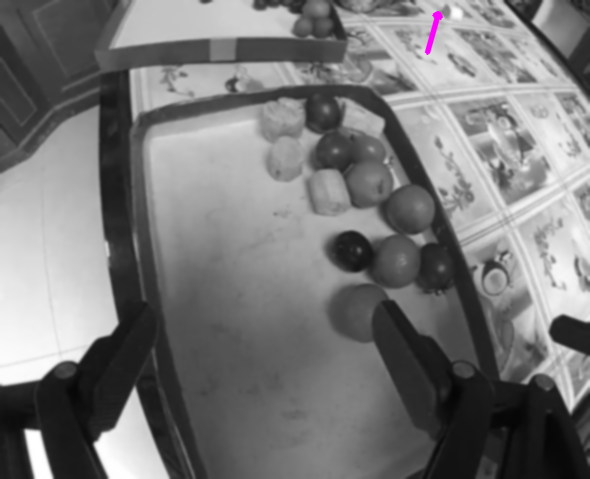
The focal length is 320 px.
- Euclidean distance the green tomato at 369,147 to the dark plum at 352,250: 86 mm
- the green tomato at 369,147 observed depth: 231 mm
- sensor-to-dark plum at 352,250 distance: 198 mm
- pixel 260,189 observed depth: 228 mm
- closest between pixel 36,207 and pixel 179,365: Pixel 179,365
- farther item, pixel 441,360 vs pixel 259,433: Pixel 259,433
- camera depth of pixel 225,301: 196 mm
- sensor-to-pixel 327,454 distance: 169 mm
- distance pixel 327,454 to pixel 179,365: 111 mm
